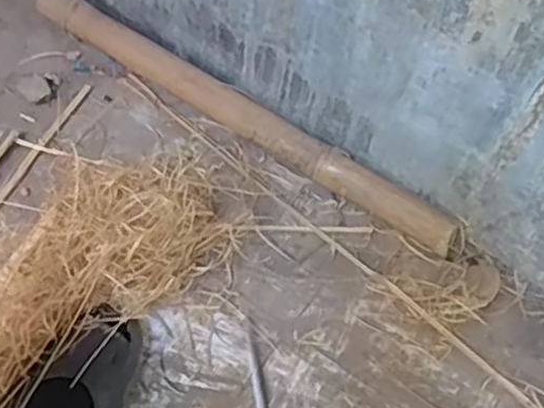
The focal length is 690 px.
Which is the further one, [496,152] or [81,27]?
[81,27]

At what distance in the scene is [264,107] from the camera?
118.2cm

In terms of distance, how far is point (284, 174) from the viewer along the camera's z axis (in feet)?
3.90

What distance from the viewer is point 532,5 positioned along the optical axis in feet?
2.57

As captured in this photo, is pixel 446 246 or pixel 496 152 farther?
pixel 446 246

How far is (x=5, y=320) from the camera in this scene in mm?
842

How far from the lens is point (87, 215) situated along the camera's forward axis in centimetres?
100.9

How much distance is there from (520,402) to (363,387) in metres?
0.22

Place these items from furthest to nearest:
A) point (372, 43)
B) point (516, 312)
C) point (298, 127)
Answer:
point (298, 127) > point (516, 312) > point (372, 43)

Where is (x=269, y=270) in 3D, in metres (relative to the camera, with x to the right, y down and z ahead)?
(-0.003, 0.104, 1.076)

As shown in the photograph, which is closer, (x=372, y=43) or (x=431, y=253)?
(x=372, y=43)

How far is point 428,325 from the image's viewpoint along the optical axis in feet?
3.40

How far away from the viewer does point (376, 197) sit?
1120 mm

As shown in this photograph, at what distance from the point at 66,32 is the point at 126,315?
2.035 ft

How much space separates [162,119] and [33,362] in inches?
20.17

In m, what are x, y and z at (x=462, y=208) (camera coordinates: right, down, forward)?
(0.303, 0.007, 1.090)

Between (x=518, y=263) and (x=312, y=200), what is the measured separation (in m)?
0.35

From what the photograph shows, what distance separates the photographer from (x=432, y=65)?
0.93m

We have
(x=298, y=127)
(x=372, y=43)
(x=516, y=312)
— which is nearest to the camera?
(x=372, y=43)

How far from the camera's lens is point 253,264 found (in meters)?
1.08

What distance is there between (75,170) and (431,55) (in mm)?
539

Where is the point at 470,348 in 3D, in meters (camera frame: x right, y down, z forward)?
(0.298, 0.216, 1.031)

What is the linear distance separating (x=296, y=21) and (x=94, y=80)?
16.67 inches
